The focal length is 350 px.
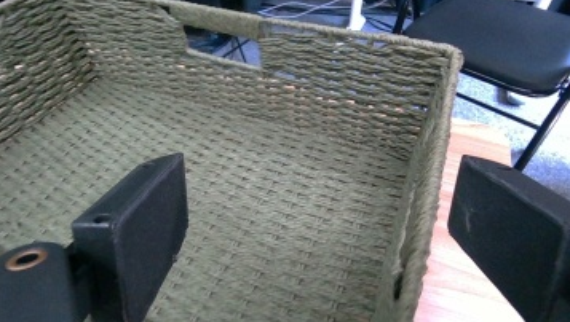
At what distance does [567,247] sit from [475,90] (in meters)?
1.528

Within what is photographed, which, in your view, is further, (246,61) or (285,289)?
(246,61)

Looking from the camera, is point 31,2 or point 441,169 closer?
point 441,169

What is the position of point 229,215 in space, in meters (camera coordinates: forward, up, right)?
(0.281, -0.044, -0.045)

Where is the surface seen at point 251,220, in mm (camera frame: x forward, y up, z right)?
(277, -48, -27)

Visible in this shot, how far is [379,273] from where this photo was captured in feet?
0.794

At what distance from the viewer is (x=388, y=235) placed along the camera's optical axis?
0.264 m

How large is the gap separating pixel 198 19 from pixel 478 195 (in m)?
0.272

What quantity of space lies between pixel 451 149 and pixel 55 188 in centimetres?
36.6

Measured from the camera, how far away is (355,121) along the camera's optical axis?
31.1 cm

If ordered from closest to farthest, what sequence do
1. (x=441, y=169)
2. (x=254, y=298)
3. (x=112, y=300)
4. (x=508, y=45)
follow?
(x=112, y=300) < (x=441, y=169) < (x=254, y=298) < (x=508, y=45)

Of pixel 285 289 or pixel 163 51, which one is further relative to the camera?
pixel 163 51

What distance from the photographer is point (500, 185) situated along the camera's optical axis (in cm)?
7.9

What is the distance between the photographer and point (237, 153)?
0.330 m

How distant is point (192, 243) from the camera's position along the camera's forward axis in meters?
0.264

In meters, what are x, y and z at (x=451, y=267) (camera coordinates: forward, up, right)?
(0.250, -0.077, 0.120)

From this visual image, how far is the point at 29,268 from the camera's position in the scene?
2.24 inches

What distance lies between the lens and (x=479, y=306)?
231mm

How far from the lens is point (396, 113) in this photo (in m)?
0.284

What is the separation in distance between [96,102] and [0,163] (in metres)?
0.108

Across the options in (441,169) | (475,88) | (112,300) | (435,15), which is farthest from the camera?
(475,88)

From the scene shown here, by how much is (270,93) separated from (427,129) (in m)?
0.152

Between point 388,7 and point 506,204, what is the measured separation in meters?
2.104
